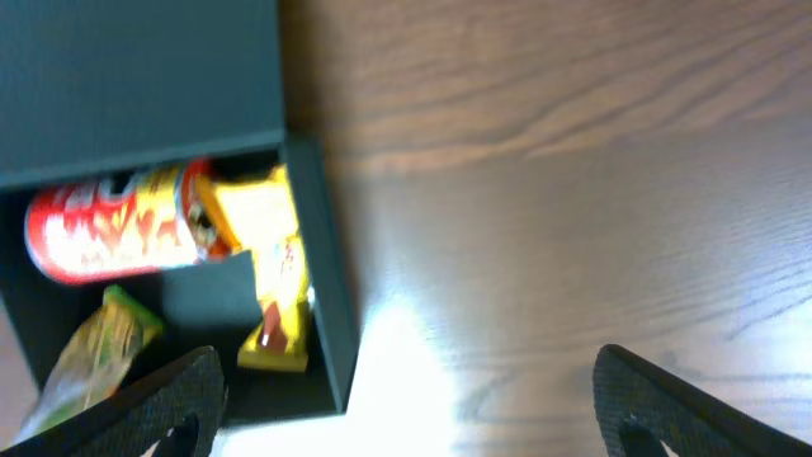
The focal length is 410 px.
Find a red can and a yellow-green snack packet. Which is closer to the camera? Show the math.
Red can: pixel (108, 227), depth ≈ 24.8 cm
Yellow-green snack packet: pixel (111, 337), depth ≈ 29.2 cm
Comparison: 24.8 < 29.2
Closer: red can
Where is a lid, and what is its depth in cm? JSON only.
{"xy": [142, 84], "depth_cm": 23.6}
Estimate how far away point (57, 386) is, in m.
0.268
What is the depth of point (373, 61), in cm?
29.2
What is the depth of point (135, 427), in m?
0.067
